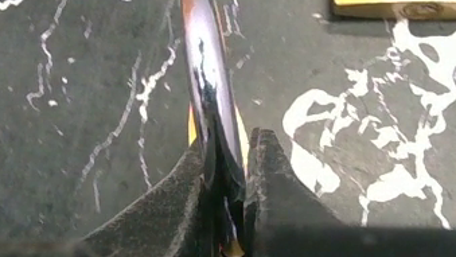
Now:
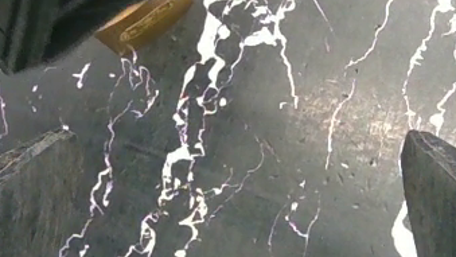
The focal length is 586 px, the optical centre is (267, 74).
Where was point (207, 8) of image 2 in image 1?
[292, 137]
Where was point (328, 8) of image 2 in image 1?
out of view
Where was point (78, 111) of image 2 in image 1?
out of view
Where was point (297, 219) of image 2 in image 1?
out of view
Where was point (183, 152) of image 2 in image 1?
out of view
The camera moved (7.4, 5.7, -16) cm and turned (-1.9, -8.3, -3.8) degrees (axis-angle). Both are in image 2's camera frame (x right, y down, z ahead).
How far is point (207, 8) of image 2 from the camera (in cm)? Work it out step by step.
Same point in image 1: (292, 137)
Lens distortion: small
Without the rotation = (292, 137) rotated by (1.9, 8.3, 3.8) degrees = (374, 123)
Disparity in x = 374 − 207 = 167 px
Pixels from centre = 374 − 267 = 107 px
Depth = (focal length × move right − pixels from centre × move ahead) / disparity = (586 × 7.4 − 107 × (-16)) / 167 = (4336.4 − (-1712)) / 167 = 6048.4 / 167 = 36.2 cm
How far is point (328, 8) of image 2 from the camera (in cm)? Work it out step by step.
Same point in image 1: out of view, so can't triangulate
Depth by eye ≈ 35.2 cm
